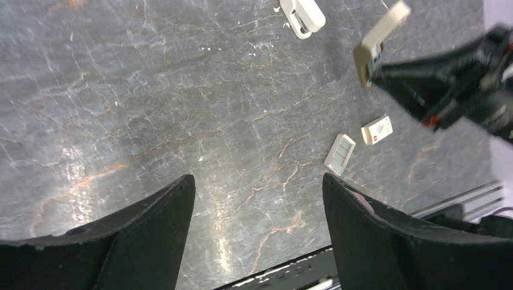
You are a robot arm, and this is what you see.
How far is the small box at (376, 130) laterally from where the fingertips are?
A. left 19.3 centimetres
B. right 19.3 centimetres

B.

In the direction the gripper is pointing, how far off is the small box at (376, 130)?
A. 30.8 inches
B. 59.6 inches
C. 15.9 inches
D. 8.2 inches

D.

